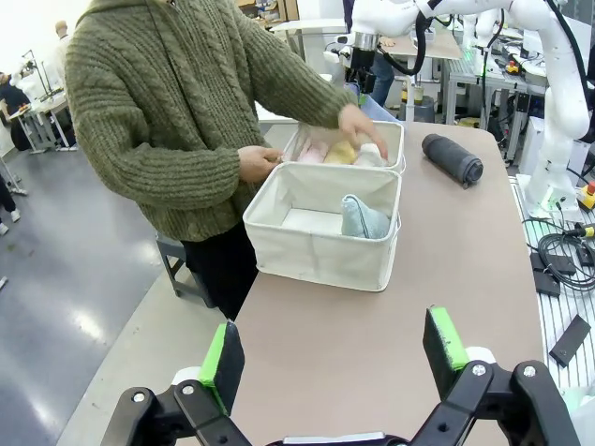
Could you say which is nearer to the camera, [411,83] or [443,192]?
[443,192]

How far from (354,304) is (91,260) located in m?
2.185

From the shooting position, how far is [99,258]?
2122 mm

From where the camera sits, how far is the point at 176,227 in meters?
0.800

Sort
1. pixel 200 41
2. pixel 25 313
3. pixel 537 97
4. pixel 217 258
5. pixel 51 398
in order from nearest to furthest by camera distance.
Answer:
pixel 200 41
pixel 217 258
pixel 51 398
pixel 25 313
pixel 537 97

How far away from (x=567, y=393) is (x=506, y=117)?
2607mm

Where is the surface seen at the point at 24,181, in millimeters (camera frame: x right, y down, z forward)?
(-3507, -550, 3349)

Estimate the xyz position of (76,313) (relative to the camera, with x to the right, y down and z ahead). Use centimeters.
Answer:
(-138.8, 56.3, 176.7)

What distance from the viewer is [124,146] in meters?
0.542

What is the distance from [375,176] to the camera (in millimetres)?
712

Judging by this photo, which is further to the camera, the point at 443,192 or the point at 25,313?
the point at 25,313

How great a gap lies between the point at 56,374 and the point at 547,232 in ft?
7.781

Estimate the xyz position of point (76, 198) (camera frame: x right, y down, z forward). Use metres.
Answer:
(-2.135, -0.246, 2.800)

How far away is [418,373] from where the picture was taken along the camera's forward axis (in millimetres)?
506

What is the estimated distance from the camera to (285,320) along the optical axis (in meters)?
0.616

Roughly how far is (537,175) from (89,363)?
2.206m

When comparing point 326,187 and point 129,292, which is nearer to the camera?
point 326,187

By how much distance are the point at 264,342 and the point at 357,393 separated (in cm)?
19.0

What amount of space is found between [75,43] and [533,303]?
3.345ft

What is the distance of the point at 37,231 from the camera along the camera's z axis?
248.8 centimetres

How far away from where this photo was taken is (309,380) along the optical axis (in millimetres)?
524

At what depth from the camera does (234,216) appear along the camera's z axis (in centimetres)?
86.8

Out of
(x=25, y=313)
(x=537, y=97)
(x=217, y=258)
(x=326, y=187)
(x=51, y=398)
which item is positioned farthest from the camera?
(x=537, y=97)
